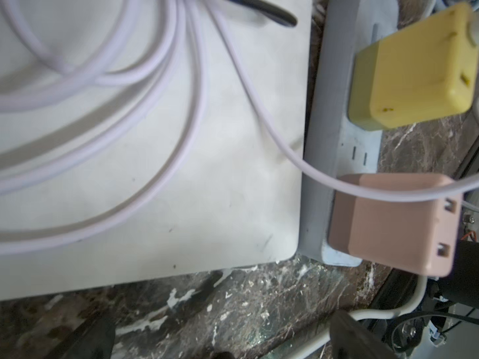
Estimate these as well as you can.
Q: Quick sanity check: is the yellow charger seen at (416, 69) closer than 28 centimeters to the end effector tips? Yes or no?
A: Yes
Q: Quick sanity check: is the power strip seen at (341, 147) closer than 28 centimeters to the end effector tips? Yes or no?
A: Yes
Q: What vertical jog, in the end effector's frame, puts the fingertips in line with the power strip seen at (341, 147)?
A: Up: 5.4 centimeters
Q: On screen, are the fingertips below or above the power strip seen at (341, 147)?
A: Below
